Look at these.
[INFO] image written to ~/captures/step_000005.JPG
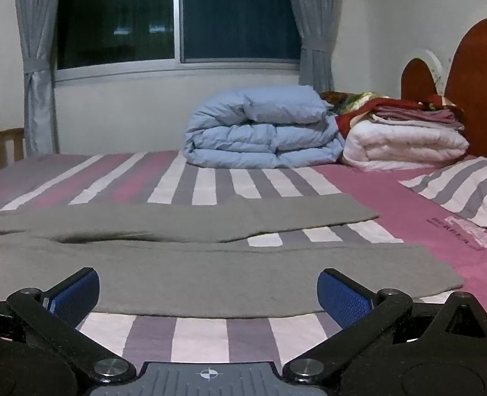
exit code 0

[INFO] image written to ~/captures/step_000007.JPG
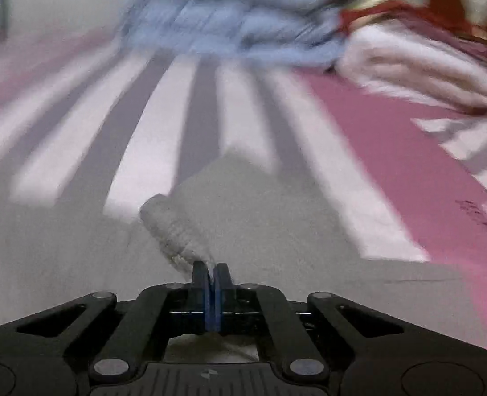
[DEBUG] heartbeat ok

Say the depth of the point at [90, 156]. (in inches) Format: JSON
{"result_in": 10.9}
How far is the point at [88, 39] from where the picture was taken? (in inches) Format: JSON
{"result_in": 32.1}
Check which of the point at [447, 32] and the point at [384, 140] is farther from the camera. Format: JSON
{"result": "point at [447, 32]"}
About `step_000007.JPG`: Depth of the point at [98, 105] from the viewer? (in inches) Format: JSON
{"result_in": 15.1}
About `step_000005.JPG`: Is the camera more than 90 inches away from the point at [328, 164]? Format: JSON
{"result": false}
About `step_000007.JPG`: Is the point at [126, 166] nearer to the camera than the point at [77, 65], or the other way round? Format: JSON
{"result": "point at [126, 166]"}
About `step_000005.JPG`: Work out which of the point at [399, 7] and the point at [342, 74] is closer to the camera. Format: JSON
{"result": "point at [399, 7]"}
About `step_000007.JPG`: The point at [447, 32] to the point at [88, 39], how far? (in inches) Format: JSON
{"result_in": 39.7}
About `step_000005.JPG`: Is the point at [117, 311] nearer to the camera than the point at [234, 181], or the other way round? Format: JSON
{"result": "point at [117, 311]"}
